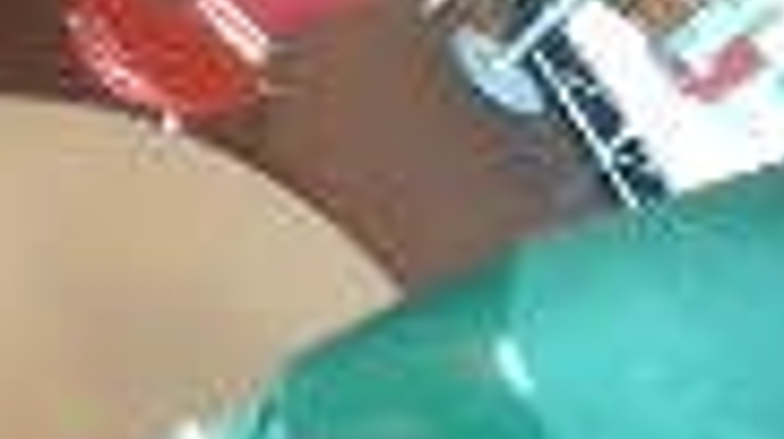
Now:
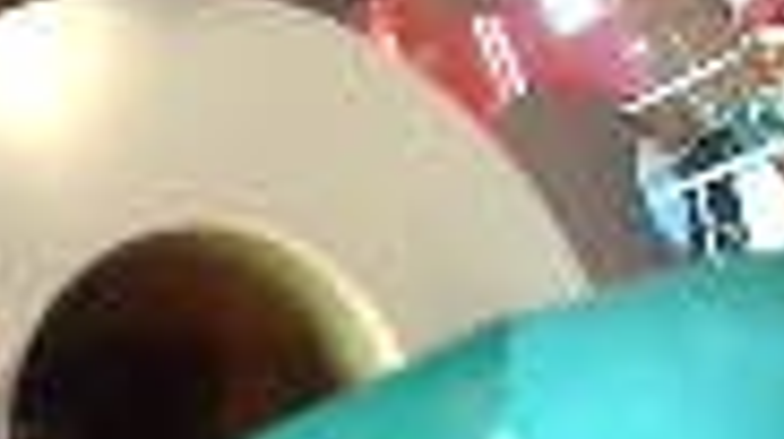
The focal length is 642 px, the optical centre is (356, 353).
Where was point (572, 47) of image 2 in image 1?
out of view
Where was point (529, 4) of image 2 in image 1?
out of view
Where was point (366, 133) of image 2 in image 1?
out of view
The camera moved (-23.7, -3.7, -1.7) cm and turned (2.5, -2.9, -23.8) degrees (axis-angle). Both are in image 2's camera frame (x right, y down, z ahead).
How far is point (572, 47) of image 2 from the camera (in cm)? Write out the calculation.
Match in image 1: out of view, so can't triangulate
Depth by eye ≈ 130.5 cm
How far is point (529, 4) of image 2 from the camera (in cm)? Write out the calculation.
Match in image 1: out of view, so can't triangulate
Depth by eye ≈ 136.5 cm
